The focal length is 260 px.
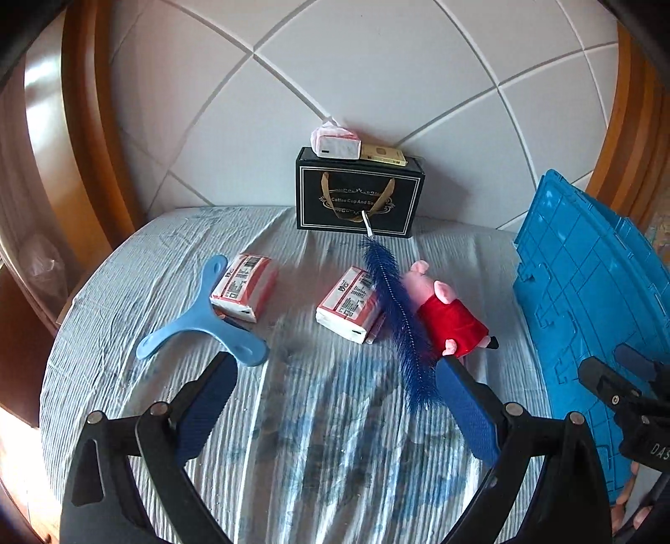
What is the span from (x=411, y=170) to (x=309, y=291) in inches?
13.10

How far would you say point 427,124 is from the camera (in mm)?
514

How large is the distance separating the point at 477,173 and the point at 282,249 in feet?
1.858

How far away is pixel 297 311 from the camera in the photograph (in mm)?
453

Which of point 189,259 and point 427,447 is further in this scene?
point 189,259

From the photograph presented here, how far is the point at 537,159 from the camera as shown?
51.3cm

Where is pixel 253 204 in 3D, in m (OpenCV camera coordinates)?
(-0.235, -0.230, 0.702)

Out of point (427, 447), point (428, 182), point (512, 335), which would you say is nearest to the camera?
point (427, 447)

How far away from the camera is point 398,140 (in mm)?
555

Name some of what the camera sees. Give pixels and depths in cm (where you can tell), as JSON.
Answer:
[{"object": "flat yellow box", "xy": [382, 155], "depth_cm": 51.1}, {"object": "blue plastic crate", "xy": [586, 300]}, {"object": "red dress", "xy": [449, 314], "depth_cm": 36.2}, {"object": "tissue pack", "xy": [336, 143], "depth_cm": 46.1}, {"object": "black gift box", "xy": [360, 193], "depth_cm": 53.8}, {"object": "dark blue bottle brush", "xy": [398, 319], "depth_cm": 38.4}]

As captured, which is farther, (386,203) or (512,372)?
(386,203)

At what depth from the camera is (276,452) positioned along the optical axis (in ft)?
0.943

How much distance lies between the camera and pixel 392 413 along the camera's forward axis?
13.18 inches

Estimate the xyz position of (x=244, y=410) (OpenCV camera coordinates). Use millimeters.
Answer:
(-129, 186, 325)

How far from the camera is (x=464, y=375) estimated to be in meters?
0.090

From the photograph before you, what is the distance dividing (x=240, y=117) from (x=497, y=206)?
774 mm

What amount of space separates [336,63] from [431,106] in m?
0.246

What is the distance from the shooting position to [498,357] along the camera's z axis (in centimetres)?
39.9
